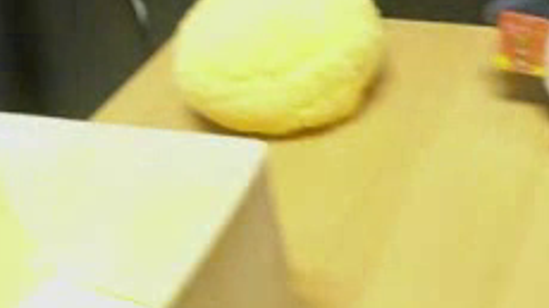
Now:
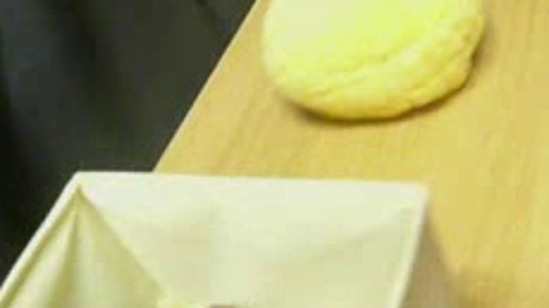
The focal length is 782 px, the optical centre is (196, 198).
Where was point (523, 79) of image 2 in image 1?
[410, 117]
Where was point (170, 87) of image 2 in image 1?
[89, 92]
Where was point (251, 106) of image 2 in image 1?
[155, 113]
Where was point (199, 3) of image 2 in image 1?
[137, 30]
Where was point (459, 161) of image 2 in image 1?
[331, 179]
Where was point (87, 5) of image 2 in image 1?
[30, 14]
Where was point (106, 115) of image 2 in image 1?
hidden
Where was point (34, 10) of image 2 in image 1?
out of view
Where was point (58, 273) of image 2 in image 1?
out of view
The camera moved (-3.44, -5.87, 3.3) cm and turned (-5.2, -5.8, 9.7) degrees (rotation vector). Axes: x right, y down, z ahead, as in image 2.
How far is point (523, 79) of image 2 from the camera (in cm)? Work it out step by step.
Same point in image 1: (410, 117)
Lens distortion: too large to triangulate
Depth ~ 53.9 cm
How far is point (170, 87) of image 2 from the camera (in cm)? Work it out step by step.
Same point in image 1: (89, 92)
Lens distortion: too large to triangulate
Depth ~ 106.3 cm
